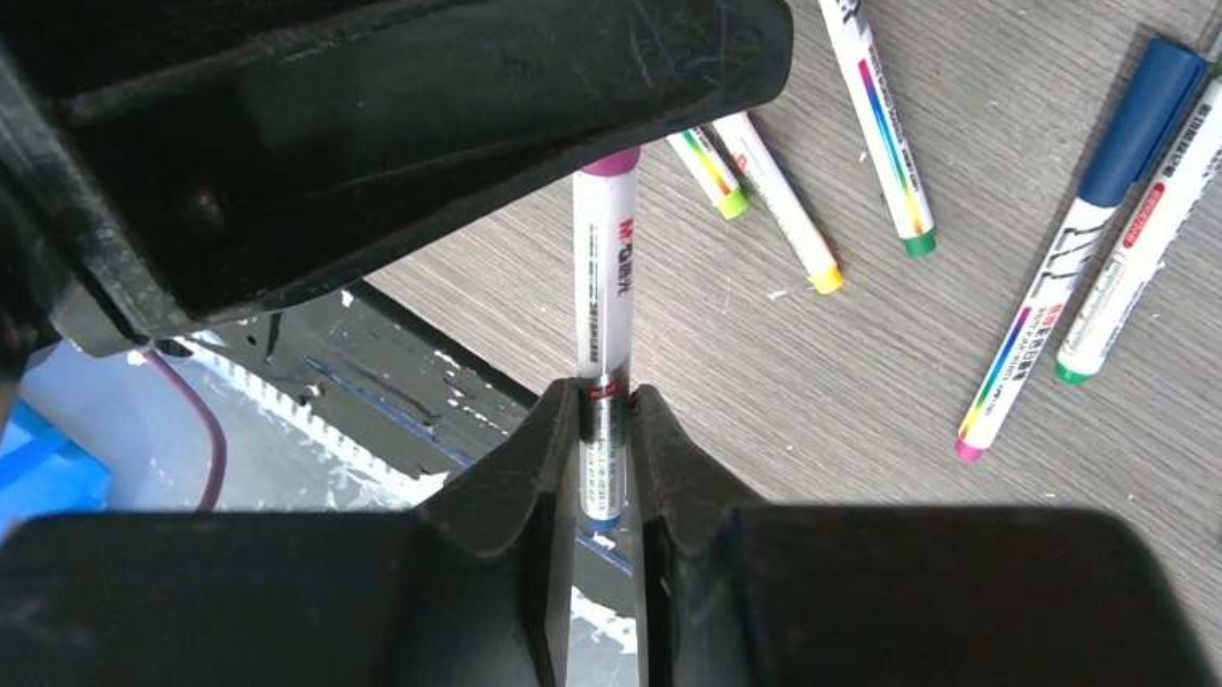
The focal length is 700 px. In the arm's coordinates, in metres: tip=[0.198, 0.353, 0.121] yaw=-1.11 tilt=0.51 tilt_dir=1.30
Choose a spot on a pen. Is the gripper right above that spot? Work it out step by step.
Pen: pixel (1169, 76)
Going straight down, the gripper lands at: (720, 220)
Error right in the picture ≈ 0.105 m
Error up in the picture ≈ 0.057 m
Picture right, in the arm's axes = (cos(yaw), sin(yaw)) = (cos(-1.11), sin(-1.11)) = (0.445, -0.896)
Picture up, in the arm's axes = (-sin(yaw), cos(yaw)) = (0.896, 0.445)
Move = error right * picture right + error up * picture up = 0.105 * (0.445, -0.896) + 0.057 * (0.896, 0.445) = (0.098, -0.069) m
Goal = tip + move = (0.198, 0.353) + (0.098, -0.069) = (0.296, 0.284) m
Length of the move = sqrt(0.098^2 + (-0.069)^2) = 0.120 m
Lined up (within 0.02 m)? 0.120 >= 0.02, so no
